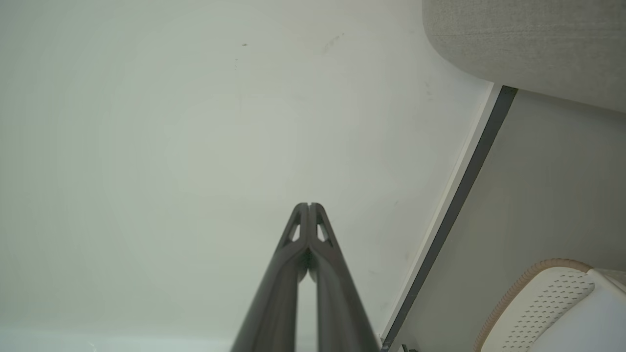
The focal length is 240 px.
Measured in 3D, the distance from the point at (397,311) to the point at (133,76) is 101.8 centimetres.
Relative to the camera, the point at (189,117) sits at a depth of 50.6 centimetres.
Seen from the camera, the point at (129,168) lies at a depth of 55.1 centimetres.
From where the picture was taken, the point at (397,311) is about 85.5 centimetres away.
